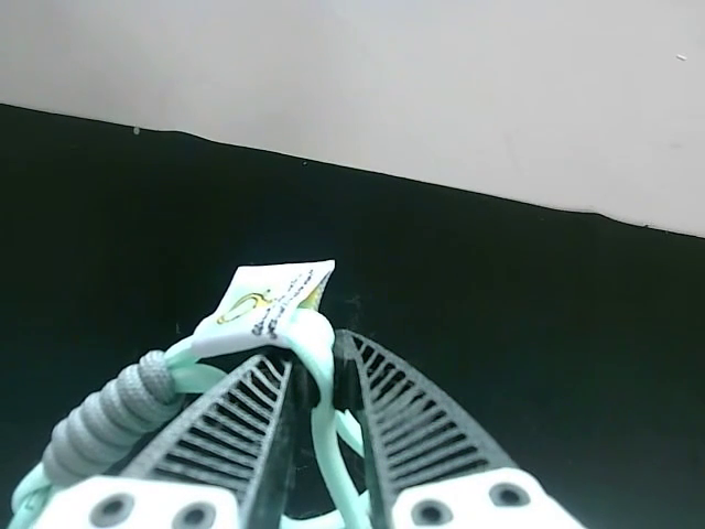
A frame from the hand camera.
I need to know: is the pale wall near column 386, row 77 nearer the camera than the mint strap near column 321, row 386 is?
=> no
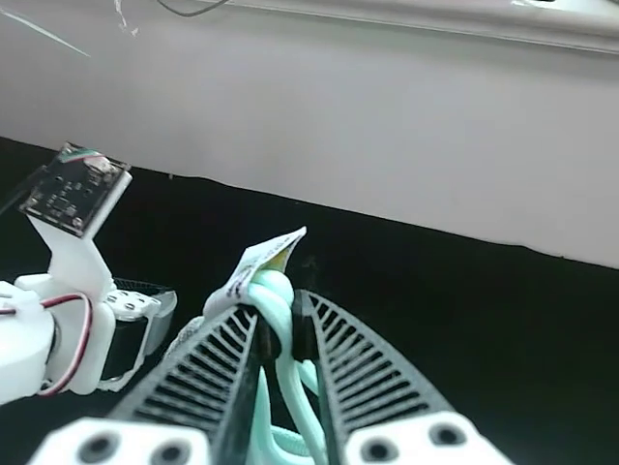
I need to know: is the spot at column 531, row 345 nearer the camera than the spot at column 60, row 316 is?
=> no
